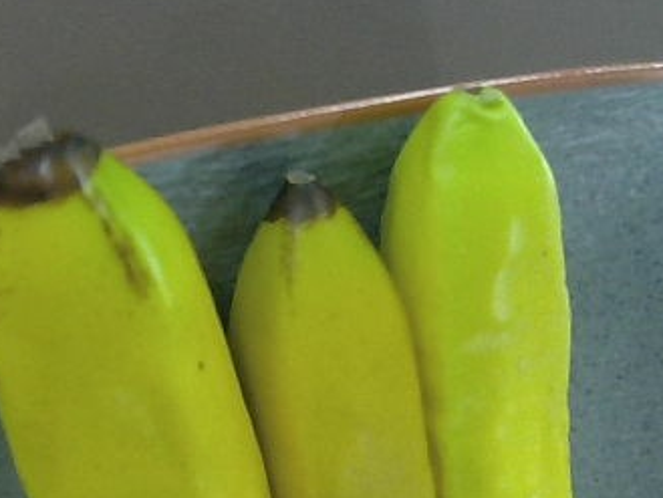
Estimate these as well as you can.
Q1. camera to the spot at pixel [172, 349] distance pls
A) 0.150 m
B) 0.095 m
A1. A)

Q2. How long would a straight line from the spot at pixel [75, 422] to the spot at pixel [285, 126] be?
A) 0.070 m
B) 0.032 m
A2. A)

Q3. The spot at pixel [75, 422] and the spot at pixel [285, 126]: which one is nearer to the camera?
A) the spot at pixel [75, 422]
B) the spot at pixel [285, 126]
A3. A)

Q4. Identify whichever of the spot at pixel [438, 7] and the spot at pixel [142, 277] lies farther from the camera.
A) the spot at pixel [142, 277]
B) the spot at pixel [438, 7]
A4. B)

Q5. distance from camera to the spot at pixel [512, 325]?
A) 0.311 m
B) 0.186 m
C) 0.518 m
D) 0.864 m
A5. B)

